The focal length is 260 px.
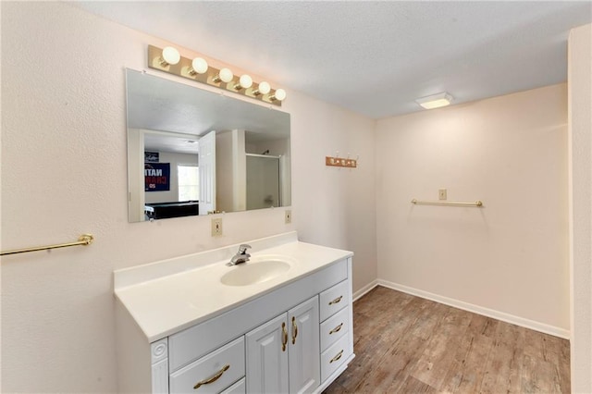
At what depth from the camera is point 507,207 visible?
91.4 inches

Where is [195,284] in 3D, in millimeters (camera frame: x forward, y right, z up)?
(1294, -506, -440)

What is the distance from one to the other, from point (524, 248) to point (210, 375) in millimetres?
2664

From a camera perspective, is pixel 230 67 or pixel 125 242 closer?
pixel 125 242

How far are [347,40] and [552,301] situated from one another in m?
2.65

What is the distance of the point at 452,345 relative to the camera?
2.04 metres

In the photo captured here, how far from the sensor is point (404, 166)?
2939mm

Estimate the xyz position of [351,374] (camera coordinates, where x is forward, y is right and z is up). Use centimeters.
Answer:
(177, 38, -122)

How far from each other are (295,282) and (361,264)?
177 cm

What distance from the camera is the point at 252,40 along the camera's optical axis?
139 centimetres

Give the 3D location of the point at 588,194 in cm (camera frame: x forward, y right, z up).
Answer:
(131, 150, 1)

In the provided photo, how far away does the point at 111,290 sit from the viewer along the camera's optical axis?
48.4 inches

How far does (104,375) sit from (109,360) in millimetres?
66

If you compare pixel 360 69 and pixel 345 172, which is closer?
pixel 360 69

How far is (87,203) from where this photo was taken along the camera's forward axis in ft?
3.84

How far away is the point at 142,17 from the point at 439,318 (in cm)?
313

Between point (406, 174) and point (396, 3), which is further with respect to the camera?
point (406, 174)

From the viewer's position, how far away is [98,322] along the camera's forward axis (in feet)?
3.93

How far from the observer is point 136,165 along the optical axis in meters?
1.30

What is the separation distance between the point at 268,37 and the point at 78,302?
5.16 ft

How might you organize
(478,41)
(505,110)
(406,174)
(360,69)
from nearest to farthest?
(478,41), (360,69), (505,110), (406,174)

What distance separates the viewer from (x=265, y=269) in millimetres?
1691

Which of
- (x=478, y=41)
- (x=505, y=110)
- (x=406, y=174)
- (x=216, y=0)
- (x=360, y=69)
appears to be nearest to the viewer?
(x=216, y=0)
